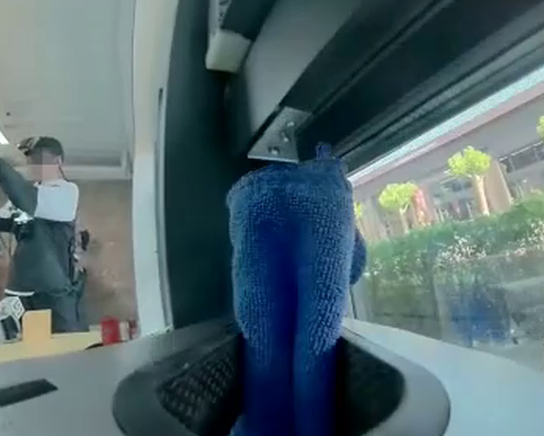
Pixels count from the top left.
| less depth (the surface at (235, 61) vs the cloth seen at (290, 327)) | the cloth seen at (290, 327) |
| the surface at (94, 239) distance to camera | 3.099 m |
| depth reading for the surface at (82, 99) | 2.088 m |
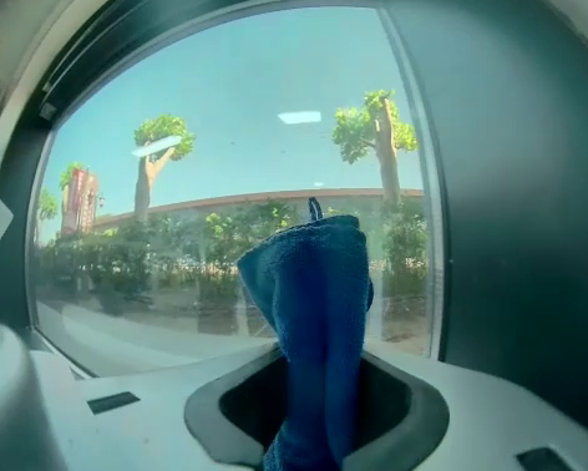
| the surface at (329, 287) distance to camera | 0.079 m |
| depth reading for the cloth seen at (314, 300) | 0.079 m |
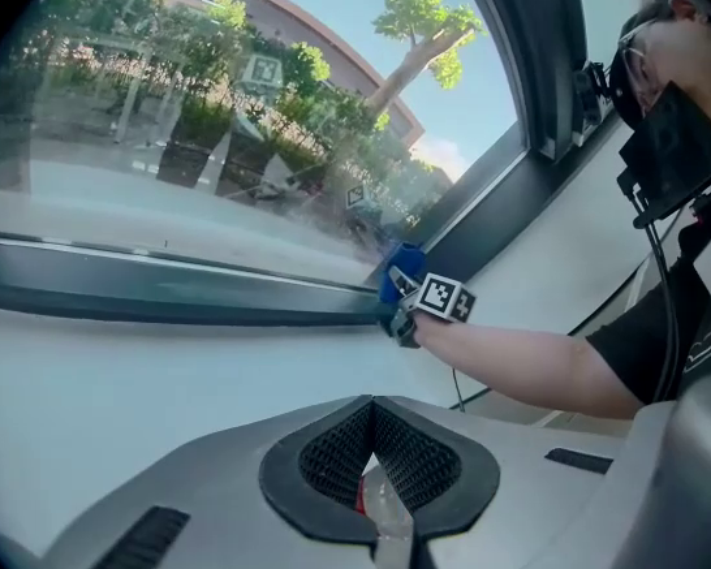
| the cloth seen at (403, 262) distance to camera | 0.426 m |
| depth reading for the surface at (205, 378) | 0.230 m |
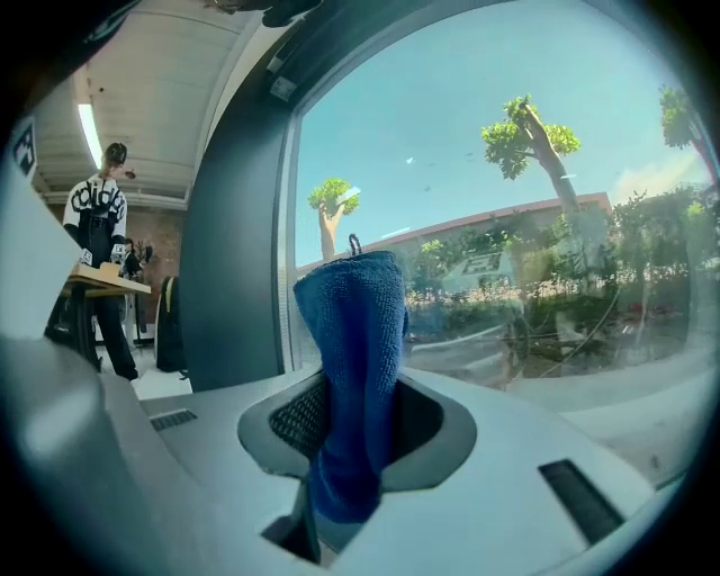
| the blue cloth seen at (354, 370) distance to camera | 0.080 m |
| depth reading for the surface at (302, 207) | 0.232 m |
